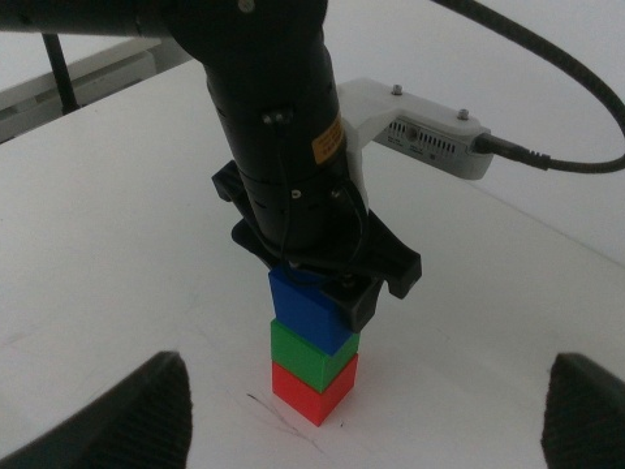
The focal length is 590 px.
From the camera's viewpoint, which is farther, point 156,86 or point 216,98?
point 156,86

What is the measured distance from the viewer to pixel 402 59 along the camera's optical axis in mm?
694

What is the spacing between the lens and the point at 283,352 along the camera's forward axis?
1.451 ft

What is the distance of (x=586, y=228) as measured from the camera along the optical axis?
2.110 ft

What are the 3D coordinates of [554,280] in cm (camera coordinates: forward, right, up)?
(61.5, 25.5, -4.9)

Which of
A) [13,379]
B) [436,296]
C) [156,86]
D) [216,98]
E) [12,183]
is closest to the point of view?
[216,98]

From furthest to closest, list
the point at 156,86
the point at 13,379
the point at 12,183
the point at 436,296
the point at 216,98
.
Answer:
the point at 156,86
the point at 12,183
the point at 436,296
the point at 13,379
the point at 216,98

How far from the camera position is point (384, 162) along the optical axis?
740 mm

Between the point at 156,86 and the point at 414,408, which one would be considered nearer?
the point at 414,408

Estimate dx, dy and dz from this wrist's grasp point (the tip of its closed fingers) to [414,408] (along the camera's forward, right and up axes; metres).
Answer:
(0.379, 0.076, -0.115)

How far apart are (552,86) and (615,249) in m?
0.192

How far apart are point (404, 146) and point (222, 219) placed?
341 millimetres

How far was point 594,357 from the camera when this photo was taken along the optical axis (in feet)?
1.795

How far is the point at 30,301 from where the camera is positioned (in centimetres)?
55.0

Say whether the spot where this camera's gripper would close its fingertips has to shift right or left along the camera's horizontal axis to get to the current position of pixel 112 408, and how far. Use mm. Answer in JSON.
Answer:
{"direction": "left", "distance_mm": 42}

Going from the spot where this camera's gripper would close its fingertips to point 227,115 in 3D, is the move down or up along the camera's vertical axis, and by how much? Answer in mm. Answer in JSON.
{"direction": "up", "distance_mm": 82}

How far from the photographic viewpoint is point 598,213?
62.3cm

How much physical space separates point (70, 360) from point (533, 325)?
0.427 meters

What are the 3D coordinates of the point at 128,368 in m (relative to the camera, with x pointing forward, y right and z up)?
(0.507, -0.157, -0.114)

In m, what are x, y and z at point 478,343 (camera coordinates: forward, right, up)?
(0.551, 0.157, -0.103)

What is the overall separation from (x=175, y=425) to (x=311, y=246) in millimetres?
209

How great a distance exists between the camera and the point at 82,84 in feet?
2.873

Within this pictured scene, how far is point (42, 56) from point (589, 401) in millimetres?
897

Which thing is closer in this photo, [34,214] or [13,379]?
[13,379]

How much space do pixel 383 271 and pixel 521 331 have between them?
30.9 centimetres

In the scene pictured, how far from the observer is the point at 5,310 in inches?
21.31

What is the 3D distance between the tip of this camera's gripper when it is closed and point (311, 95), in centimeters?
15.0
